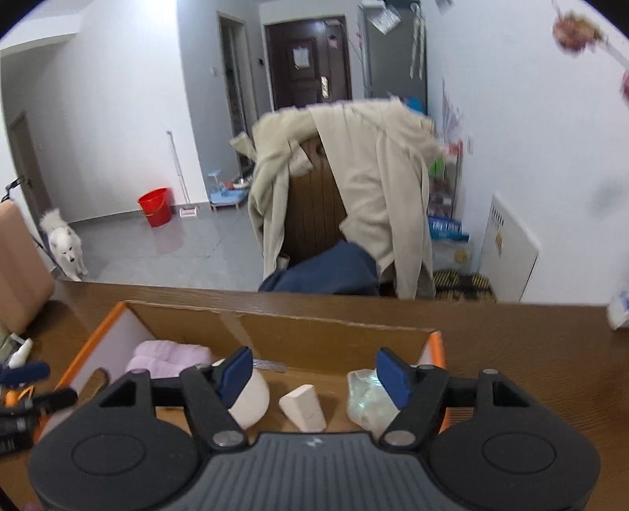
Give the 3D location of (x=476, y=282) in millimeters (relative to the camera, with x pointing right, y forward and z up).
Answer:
(656, 1072, 8)

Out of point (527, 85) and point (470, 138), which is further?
point (470, 138)

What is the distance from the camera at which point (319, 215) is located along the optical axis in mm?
838

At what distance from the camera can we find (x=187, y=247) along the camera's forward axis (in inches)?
83.12

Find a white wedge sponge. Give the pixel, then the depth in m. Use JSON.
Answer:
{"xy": [303, 405], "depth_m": 0.223}

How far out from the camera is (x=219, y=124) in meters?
2.572

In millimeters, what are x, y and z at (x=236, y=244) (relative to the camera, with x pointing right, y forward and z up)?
(-581, 2057, 284)

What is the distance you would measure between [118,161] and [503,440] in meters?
3.374

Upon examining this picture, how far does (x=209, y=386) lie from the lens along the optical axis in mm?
79

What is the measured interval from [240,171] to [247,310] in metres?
3.220

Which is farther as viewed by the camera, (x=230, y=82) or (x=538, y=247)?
(x=230, y=82)

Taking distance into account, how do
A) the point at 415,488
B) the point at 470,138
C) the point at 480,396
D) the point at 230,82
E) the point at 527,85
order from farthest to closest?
1. the point at 230,82
2. the point at 470,138
3. the point at 527,85
4. the point at 480,396
5. the point at 415,488

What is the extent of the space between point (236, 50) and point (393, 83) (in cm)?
211.1

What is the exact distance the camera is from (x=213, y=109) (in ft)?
7.820

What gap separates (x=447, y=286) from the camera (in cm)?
106.8

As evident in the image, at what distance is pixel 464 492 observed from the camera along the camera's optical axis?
0.038 metres

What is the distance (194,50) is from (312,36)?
2128mm

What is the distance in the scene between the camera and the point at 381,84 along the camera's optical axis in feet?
6.848
